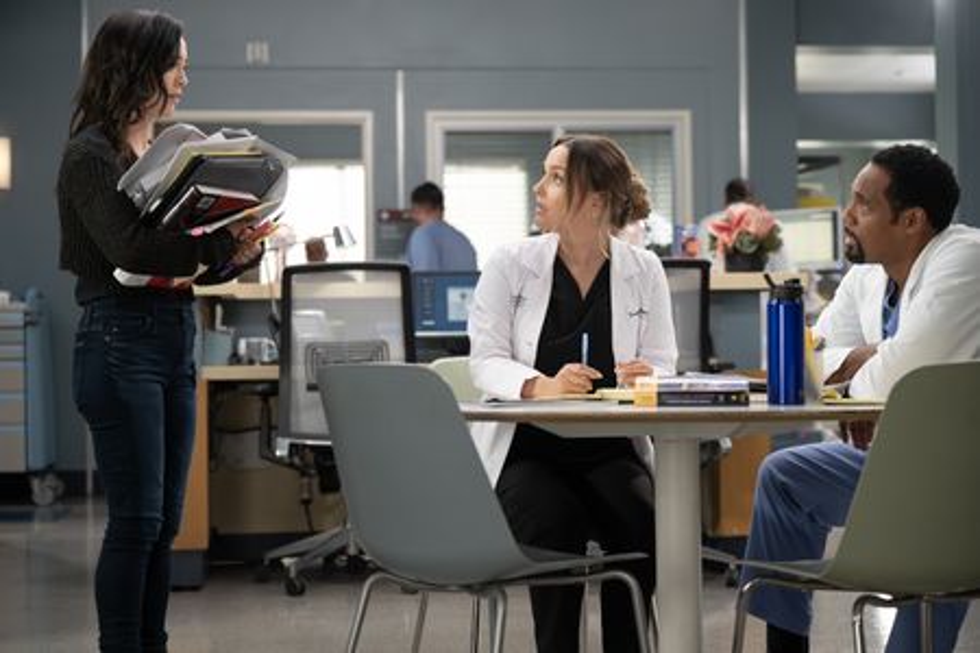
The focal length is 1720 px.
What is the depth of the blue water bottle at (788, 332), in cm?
277.0
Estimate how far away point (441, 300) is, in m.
6.88
